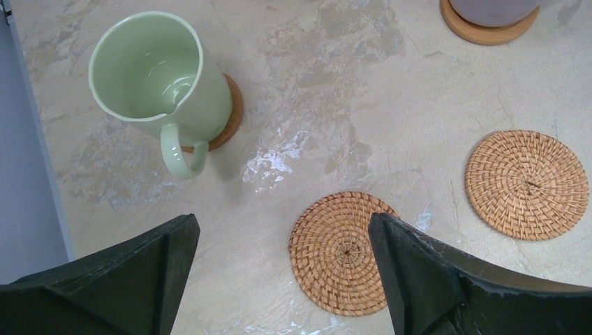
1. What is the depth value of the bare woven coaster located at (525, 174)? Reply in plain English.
The bare woven coaster located at (525, 174) has a depth from the camera of 10.2 inches.
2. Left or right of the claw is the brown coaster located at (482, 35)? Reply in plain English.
The lateral correction needed for the brown coaster located at (482, 35) is to the right.
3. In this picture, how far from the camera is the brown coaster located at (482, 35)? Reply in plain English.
The distance from the camera to the brown coaster located at (482, 35) comes out to 11.2 inches.
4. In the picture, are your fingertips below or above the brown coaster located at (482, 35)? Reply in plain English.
In the picture, the fingertips are below the brown coaster located at (482, 35).
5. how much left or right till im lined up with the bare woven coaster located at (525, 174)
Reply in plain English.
To line the gripper up with the bare woven coaster located at (525, 174), it needs to move 8.0 inches to the right.
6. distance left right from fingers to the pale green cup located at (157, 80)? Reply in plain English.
The sideways correction needed to align the end effector with the pale green cup located at (157, 80) is 4.9 inches to the left.
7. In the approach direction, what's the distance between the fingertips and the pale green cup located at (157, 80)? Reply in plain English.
Moving straight along its axis, the tool tip reaches the level of the pale green cup located at (157, 80) after 6.5 inches.
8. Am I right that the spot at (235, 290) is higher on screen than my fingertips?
No.
